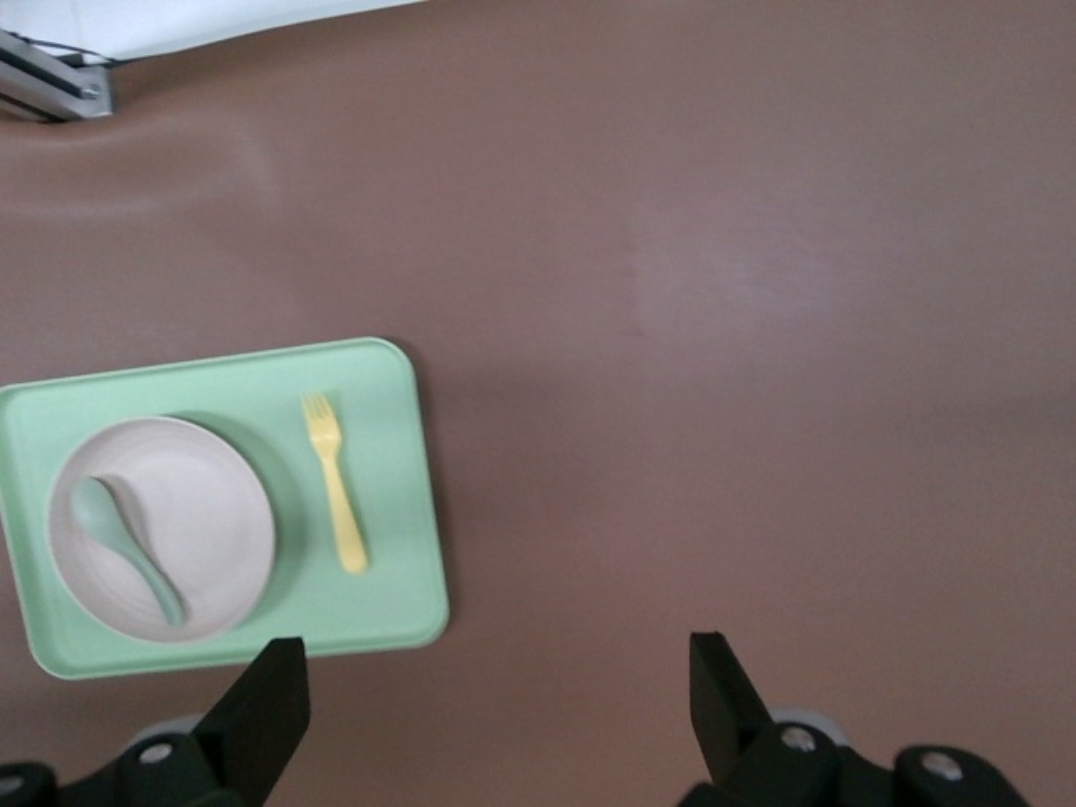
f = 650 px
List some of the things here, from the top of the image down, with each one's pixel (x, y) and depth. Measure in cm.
light green tray: [251, 400]; 55.2 cm
yellow fork: [323, 427]; 54.9 cm
white plate: [195, 505]; 56.3 cm
green spoon: [94, 508]; 54.0 cm

